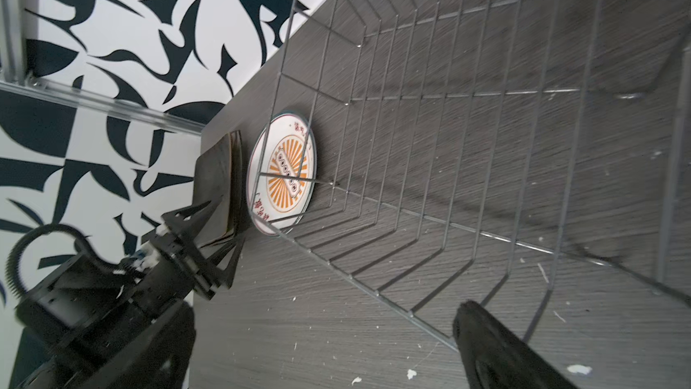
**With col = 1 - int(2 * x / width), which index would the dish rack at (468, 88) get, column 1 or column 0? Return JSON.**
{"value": "column 0"}

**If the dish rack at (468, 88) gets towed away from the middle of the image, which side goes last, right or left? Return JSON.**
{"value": "left"}

